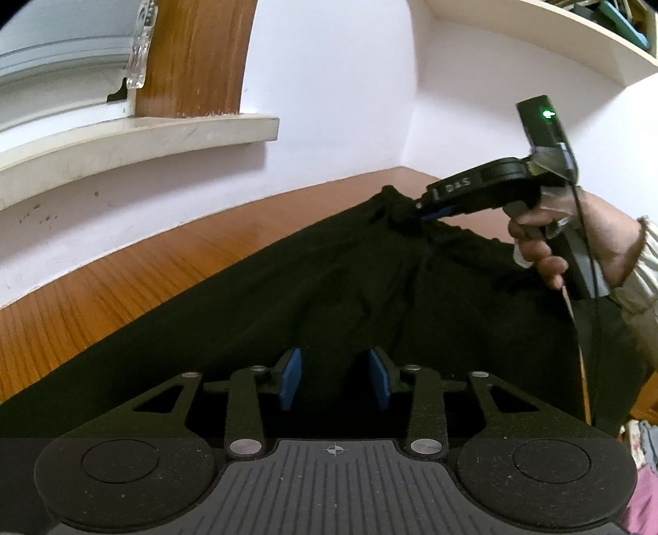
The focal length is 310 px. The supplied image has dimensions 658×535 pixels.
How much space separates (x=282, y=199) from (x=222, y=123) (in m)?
0.164

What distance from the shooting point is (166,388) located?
0.080 m

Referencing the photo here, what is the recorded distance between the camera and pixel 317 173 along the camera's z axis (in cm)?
47.5

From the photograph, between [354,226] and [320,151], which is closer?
[354,226]

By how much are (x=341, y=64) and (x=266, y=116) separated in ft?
0.700

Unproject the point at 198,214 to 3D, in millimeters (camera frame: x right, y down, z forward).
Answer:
(-147, -67, 307)

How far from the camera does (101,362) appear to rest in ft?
0.420

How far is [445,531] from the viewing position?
34 millimetres

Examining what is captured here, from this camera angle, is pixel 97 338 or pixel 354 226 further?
pixel 354 226

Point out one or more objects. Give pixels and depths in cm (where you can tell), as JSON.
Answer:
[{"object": "shelf", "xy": [576, 37]}, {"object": "window sill", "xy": [136, 139]}, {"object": "black garment", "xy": [350, 283], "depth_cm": 23.2}, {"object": "wooden table", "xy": [123, 288], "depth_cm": 19.6}]

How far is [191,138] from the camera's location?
219 mm

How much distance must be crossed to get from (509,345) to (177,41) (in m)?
0.377

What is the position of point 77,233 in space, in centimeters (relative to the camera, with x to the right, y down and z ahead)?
(-21.5, -3.6, 19.0)

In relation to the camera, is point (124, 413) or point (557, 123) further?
point (557, 123)

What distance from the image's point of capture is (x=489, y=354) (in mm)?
194

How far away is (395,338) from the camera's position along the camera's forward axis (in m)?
0.198

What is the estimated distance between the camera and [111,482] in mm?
38

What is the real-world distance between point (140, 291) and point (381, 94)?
56.2cm
